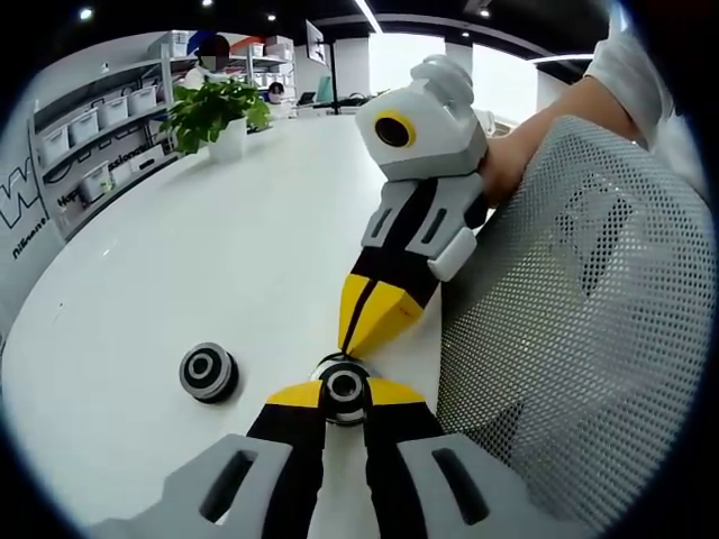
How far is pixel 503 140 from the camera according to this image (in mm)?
147

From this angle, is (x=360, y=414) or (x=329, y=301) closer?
(x=360, y=414)

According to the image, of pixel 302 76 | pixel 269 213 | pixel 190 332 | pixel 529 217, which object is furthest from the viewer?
pixel 302 76

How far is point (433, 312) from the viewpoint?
0.18 metres

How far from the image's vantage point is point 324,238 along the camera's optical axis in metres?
0.26

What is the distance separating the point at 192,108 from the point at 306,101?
4.875ft

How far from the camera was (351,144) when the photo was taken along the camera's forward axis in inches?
24.11

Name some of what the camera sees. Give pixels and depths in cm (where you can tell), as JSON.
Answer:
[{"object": "grey mesh chair", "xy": [584, 337]}, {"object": "wheel", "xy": [343, 389], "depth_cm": 12.9}]

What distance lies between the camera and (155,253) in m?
0.26

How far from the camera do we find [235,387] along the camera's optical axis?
0.439ft

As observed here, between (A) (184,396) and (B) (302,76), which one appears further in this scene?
(B) (302,76)

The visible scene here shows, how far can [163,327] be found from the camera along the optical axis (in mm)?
169

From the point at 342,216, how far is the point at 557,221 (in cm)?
24.0

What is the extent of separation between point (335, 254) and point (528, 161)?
20.4 centimetres

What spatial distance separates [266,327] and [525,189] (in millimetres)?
230

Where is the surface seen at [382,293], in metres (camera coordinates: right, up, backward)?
(0.014, -0.011, -0.127)

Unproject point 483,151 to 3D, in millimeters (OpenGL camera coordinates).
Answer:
(86, 82, -128)

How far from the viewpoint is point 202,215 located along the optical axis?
0.33 metres
